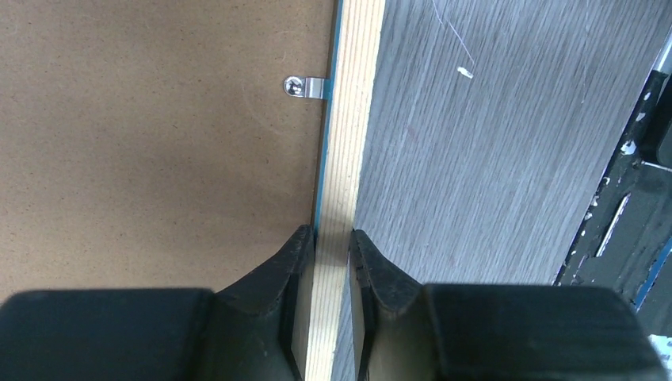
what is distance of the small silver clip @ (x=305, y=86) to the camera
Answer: 13.4 cm
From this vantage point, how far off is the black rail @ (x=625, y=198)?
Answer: 18.6 cm
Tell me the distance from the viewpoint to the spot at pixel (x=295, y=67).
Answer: 13.1 cm
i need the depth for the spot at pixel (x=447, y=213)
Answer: 17.1 cm
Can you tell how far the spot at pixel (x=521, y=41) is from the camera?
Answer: 15.1 cm
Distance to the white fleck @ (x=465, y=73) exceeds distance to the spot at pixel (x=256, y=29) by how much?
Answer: 2.6 cm
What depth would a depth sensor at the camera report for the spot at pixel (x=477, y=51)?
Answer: 14.9 cm
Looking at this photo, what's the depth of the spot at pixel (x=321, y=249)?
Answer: 14.1 cm
